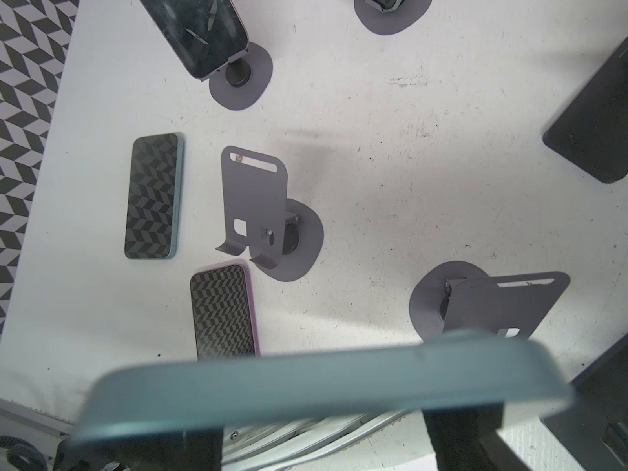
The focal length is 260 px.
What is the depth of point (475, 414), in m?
0.063
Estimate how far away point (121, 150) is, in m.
0.369
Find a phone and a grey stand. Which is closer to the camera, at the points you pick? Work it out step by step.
Phone: pixel (153, 208), depth ≈ 33.6 cm
Grey stand: pixel (459, 298), depth ≈ 15.5 cm
Depths: 15.5 < 33.6
Closer: grey stand
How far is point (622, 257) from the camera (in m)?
0.228
